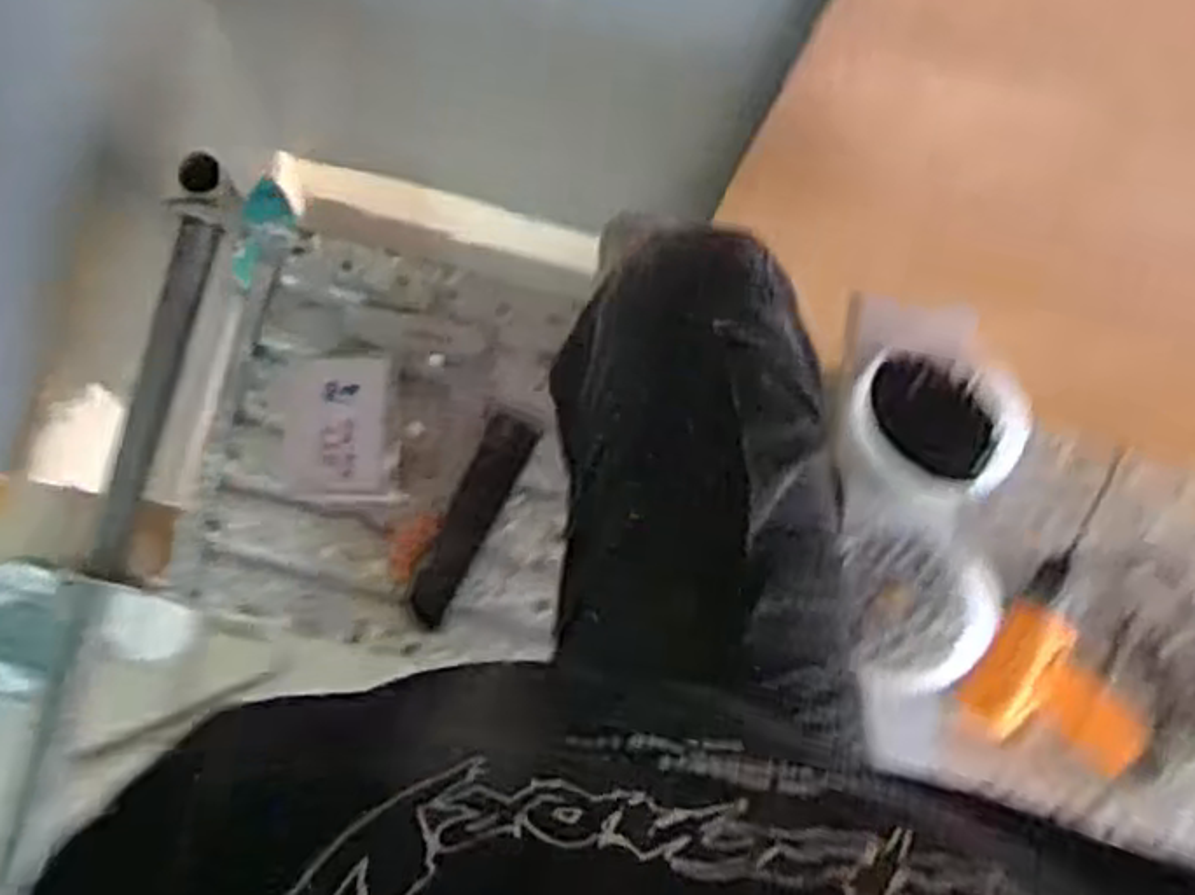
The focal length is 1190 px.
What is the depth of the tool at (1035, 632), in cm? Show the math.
Edge pixels: (1121, 456), (957, 709)
Physical size parallel to the image plane ≈ 29.9 cm
Size in pixels = sqrt((1121 - 957)^2 + (709 - 456)^2) = 302 px
Distance = focal length * physical size / size in pixels = 1190 * 29.9 / 302 = 117.8 cm
